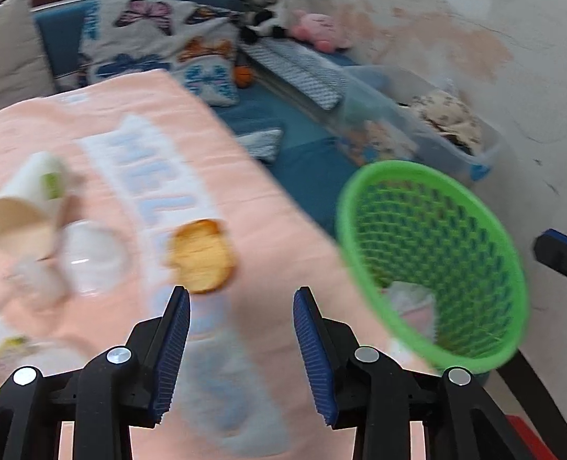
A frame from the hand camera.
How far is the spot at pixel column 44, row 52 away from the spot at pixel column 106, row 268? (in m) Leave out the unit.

1.051

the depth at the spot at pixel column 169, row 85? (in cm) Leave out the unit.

43.9

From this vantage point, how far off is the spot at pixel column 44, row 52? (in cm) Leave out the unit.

74.2

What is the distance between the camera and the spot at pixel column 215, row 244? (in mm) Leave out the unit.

248

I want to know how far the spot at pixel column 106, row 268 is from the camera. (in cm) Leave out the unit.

22.4

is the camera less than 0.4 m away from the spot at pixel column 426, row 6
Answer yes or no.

no

